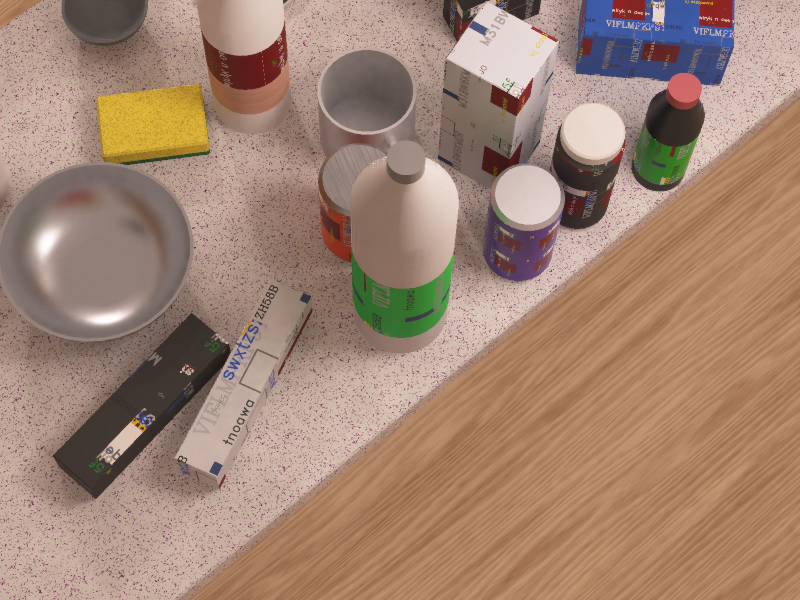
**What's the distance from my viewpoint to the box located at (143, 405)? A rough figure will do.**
5 feet

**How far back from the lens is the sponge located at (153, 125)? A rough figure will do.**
6 feet

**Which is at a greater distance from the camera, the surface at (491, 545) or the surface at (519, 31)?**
the surface at (491, 545)

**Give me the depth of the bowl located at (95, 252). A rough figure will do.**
5 feet

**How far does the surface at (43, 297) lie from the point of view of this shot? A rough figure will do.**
5 feet

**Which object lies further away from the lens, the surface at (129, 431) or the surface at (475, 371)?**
the surface at (475, 371)

